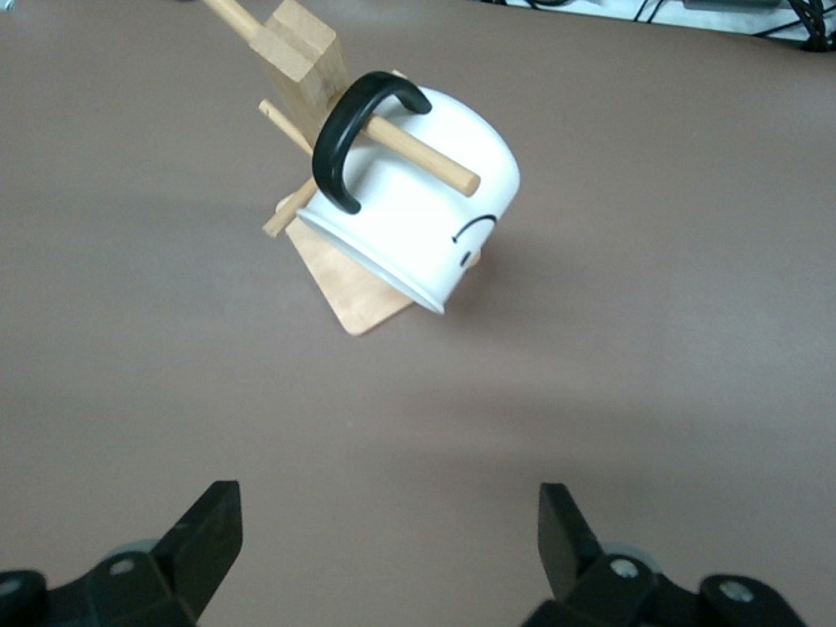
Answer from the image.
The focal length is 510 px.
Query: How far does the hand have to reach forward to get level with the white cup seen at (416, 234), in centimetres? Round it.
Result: about 8 cm
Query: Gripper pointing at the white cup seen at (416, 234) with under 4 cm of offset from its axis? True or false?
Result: false
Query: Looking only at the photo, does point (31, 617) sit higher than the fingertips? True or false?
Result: false
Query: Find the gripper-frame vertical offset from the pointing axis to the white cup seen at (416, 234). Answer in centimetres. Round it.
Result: up: 9 cm
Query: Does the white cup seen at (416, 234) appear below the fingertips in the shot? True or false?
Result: false
